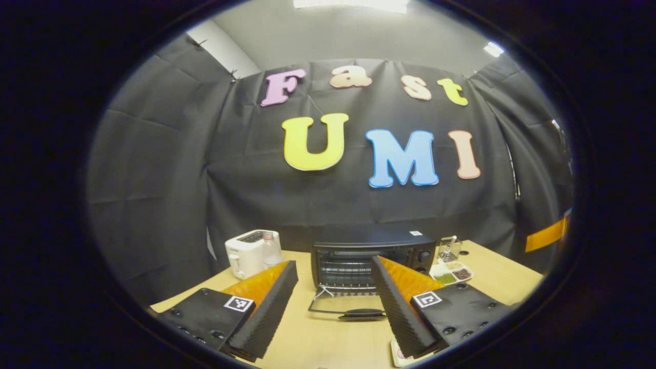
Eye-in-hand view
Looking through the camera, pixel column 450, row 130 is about 69.3 centimeters away.
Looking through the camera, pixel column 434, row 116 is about 71.6 centimeters away.
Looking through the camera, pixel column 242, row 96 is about 88.2 centimeters away.
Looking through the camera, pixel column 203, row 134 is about 73.3 centimeters away.
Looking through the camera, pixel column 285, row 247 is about 80.0 centimeters away.
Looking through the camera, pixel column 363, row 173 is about 75.6 centimeters away.
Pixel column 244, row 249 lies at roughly 44.4 centimeters from the camera.
